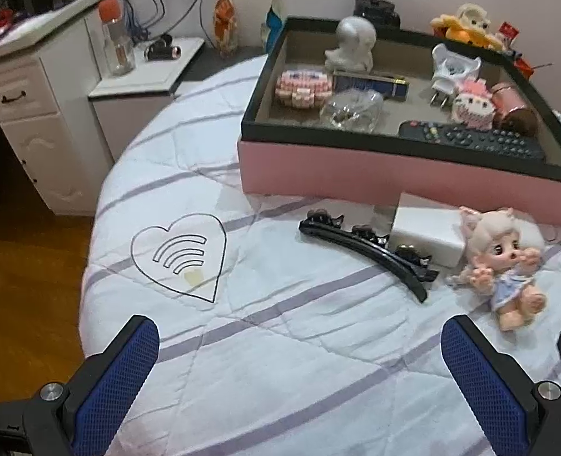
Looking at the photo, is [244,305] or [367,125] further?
[367,125]

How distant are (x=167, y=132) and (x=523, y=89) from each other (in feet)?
1.249

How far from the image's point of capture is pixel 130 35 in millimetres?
1075

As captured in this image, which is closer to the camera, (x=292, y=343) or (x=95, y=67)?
(x=292, y=343)

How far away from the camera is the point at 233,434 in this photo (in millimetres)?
147

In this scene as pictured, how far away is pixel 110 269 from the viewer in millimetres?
206

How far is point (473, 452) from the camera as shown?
131 mm

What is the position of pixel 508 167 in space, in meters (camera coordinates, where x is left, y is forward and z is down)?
(-0.158, 0.198, -0.041)

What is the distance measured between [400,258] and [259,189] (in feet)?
0.358

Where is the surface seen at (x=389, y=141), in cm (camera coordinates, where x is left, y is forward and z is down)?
(-6.8, 20.2, -5.4)

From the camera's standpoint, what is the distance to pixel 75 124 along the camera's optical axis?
0.891 metres

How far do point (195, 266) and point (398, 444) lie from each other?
15.6cm

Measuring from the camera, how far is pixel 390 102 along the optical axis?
32.5 cm

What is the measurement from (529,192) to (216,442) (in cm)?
26.4

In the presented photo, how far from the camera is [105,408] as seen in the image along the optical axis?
0.072 m

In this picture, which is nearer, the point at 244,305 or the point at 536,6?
the point at 244,305

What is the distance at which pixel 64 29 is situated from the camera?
723mm

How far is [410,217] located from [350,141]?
63 mm

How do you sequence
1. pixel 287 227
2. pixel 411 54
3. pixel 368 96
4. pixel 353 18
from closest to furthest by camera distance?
pixel 287 227 < pixel 368 96 < pixel 353 18 < pixel 411 54

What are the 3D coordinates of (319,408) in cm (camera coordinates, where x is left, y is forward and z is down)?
(-1.9, 15.5, 9.1)

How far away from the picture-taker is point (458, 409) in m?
0.148

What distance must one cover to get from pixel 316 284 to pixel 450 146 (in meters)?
0.122

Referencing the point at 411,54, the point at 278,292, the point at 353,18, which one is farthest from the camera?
the point at 411,54
